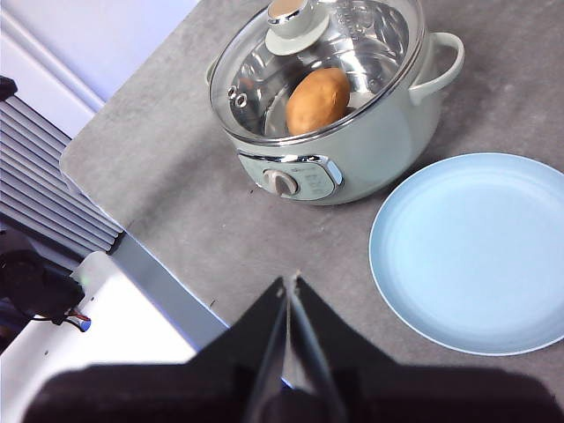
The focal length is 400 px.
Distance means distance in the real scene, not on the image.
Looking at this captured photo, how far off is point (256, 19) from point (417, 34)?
0.655 ft

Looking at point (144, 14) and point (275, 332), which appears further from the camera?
point (144, 14)

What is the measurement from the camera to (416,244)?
411 mm

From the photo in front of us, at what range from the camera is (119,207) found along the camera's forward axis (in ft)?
2.119

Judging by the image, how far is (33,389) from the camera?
1.732 feet

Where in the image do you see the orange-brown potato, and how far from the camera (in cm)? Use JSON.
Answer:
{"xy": [317, 100], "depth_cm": 43.6}

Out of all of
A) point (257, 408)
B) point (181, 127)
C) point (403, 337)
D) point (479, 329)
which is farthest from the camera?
point (181, 127)

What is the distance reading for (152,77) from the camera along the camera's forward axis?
31.92 inches

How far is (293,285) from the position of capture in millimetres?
120

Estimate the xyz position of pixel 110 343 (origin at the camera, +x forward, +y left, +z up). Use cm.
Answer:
(51.6, 23.1, -17.2)

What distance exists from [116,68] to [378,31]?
1227mm

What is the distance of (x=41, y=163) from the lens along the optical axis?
4.558 ft

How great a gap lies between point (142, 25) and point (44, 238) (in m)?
0.862

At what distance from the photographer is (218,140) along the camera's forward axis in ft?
2.069

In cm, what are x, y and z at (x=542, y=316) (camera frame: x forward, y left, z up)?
(33.5, -21.3, -9.0)

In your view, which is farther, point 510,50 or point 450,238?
point 510,50

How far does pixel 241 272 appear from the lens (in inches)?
19.22

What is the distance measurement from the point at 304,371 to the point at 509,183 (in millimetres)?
375
